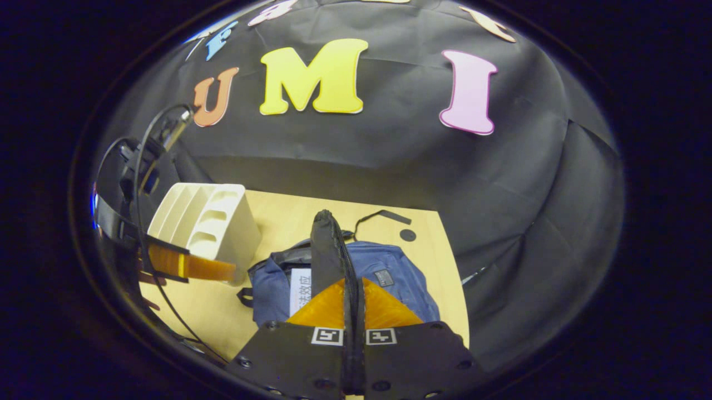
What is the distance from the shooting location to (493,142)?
39.8cm

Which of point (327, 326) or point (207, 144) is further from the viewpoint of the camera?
point (207, 144)

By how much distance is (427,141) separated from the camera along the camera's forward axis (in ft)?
1.522

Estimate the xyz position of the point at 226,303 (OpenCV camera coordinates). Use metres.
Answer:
(-0.336, 0.263, 0.349)

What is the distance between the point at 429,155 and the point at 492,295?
83.7cm

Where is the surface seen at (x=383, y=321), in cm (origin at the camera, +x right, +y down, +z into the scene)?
(1.7, 6.4, 8.3)

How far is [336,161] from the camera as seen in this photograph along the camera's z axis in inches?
22.52

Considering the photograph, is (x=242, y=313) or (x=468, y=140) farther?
(x=468, y=140)

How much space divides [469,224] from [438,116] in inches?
19.23

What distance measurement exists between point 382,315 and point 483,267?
98.1cm

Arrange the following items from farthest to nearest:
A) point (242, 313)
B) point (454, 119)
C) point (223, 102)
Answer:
point (223, 102) → point (454, 119) → point (242, 313)

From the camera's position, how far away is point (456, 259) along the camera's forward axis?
0.796m

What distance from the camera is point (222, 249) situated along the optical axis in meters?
0.313

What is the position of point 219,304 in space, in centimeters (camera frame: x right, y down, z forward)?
(-36.2, 27.1, 34.1)

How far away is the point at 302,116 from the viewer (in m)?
0.485

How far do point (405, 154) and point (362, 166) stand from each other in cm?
14.3

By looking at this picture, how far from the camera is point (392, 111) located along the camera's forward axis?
1.393 ft

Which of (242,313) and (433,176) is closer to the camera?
(242,313)

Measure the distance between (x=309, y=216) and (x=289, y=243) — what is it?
0.477 feet

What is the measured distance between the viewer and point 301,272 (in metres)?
0.412

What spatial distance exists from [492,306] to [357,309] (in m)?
0.982

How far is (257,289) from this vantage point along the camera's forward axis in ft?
1.187

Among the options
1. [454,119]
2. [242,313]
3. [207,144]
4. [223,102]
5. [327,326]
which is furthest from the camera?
[207,144]
